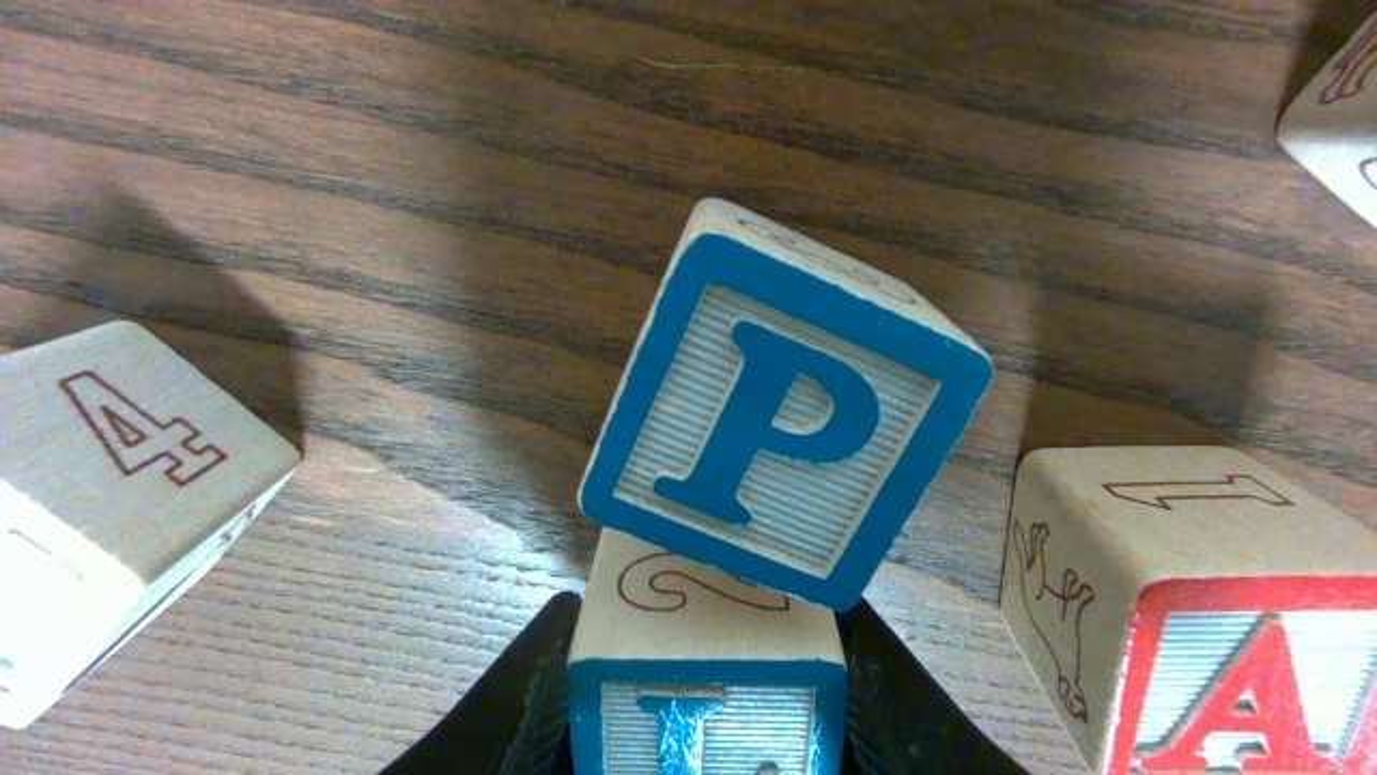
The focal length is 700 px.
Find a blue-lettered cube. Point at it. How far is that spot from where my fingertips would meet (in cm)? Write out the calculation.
Where the fingertips would meet: at (686, 635), depth ≈ 9.5 cm
Blue-lettered cube: at (704, 657), depth ≈ 7.0 cm
Forward = object depth - fingertip depth = 7.0 - 9.5 = -2.5 cm
Right of the fingertips ≈ 0.2 cm
Down from the fingertips ≈ -0.7 cm
Distance = sqrt(forward^2 + right^2 + down^2) = sqrt((-2.5)^2 + 0.2^2 + (-0.7)^2) = 2.6 cm
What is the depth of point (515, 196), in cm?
8.6
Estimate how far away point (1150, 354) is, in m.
0.091
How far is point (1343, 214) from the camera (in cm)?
8.4
